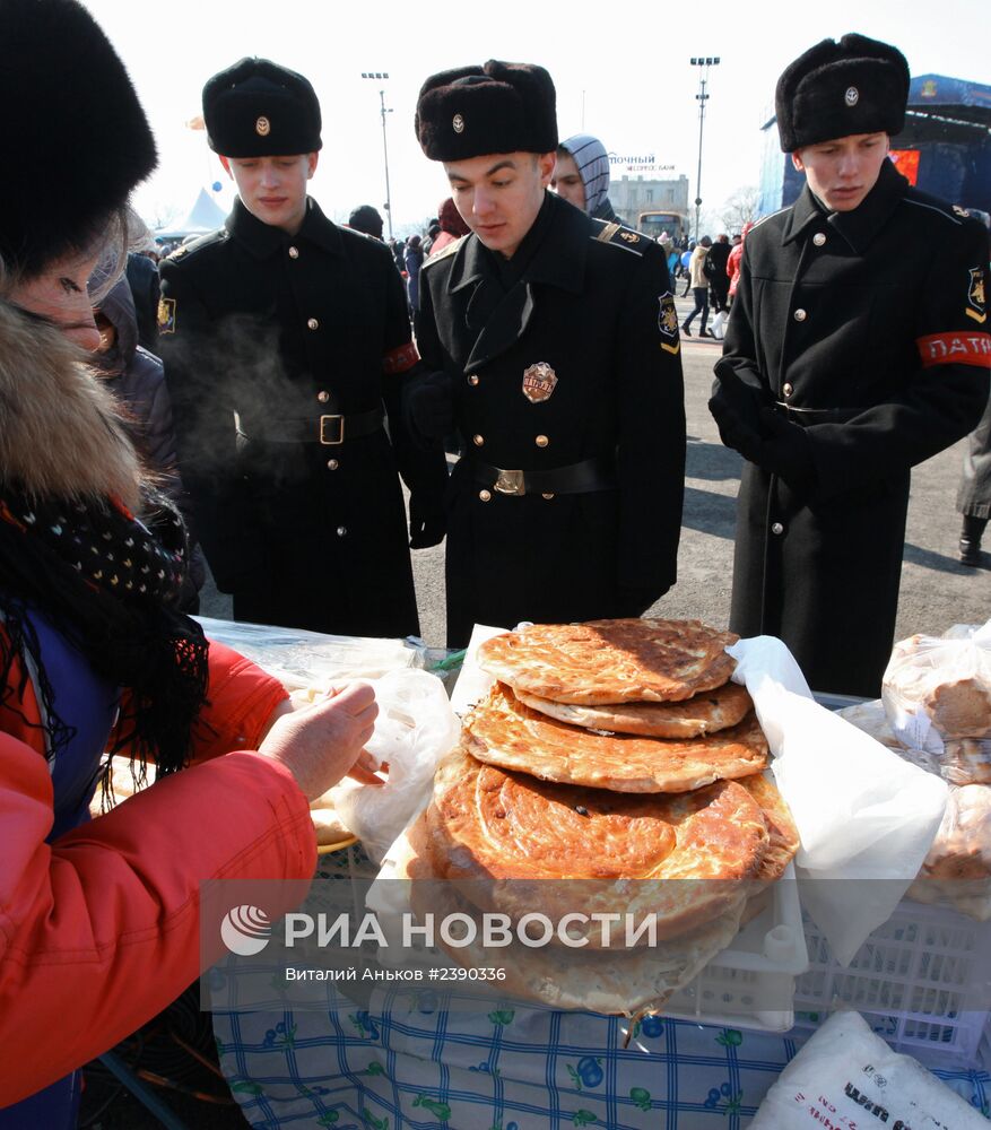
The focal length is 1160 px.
Judging from the image, the golden baked pastry at x=589, y=848 is about 0.33 m long.
